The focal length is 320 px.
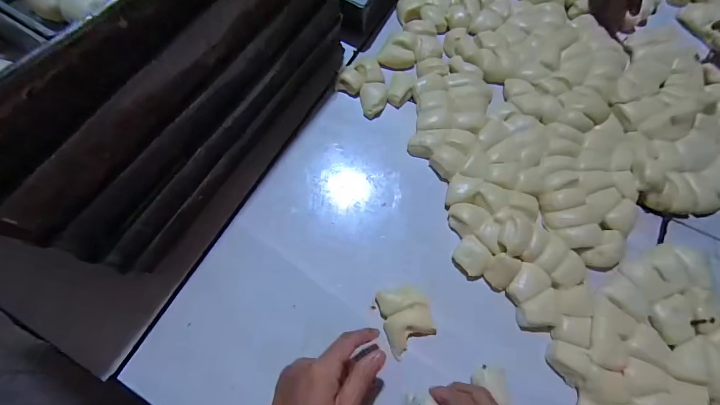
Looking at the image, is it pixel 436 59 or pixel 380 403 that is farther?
pixel 436 59

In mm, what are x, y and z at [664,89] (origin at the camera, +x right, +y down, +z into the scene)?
(451, -167, 481)

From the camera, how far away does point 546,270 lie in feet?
1.287

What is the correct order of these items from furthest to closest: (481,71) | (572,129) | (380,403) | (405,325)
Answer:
(481,71)
(572,129)
(380,403)
(405,325)

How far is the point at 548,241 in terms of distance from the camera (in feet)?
1.306

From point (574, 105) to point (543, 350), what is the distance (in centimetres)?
33.2

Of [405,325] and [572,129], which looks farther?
[572,129]

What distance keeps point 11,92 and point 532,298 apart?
497 millimetres

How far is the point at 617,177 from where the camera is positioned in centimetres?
43.5

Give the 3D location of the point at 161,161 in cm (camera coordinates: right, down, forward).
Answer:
(-20.0, -4.1, 32.7)

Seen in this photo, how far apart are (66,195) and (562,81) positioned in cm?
59.2

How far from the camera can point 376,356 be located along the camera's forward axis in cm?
31.0

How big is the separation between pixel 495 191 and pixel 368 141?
185 millimetres

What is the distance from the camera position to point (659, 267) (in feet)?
1.316

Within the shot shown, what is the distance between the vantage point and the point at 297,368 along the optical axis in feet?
0.957

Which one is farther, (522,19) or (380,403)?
(522,19)

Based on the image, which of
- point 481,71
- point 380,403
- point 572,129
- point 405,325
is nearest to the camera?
point 405,325

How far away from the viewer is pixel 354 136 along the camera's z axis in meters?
0.465

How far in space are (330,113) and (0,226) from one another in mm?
354

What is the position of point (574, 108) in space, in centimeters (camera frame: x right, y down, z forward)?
(30.2, -13.3, 45.8)

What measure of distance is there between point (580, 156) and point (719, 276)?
207 millimetres

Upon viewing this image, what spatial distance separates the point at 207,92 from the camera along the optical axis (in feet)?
1.094

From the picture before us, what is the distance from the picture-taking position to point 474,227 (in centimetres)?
40.9
